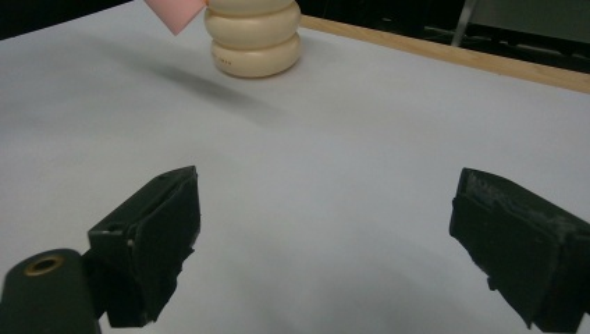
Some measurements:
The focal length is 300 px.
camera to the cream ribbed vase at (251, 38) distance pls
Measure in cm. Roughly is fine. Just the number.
29
